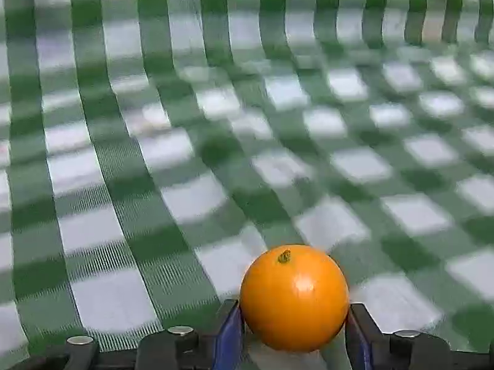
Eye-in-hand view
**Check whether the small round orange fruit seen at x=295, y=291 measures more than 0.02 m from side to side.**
Yes

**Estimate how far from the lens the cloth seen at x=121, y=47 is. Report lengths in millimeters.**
370 mm

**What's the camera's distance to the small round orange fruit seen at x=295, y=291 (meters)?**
0.128 m

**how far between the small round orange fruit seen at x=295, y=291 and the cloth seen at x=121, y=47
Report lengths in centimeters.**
33.0 cm

